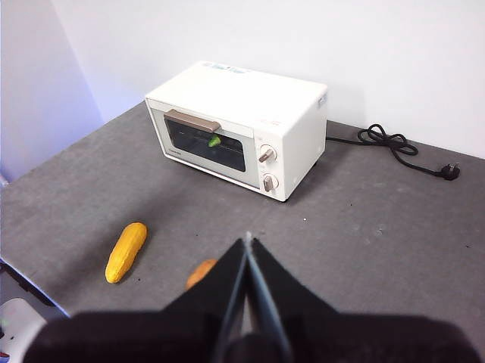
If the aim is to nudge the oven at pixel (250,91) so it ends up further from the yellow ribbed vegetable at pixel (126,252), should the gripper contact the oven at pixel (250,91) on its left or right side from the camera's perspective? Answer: left
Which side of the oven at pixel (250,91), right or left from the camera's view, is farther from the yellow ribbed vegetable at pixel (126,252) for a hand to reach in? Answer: right
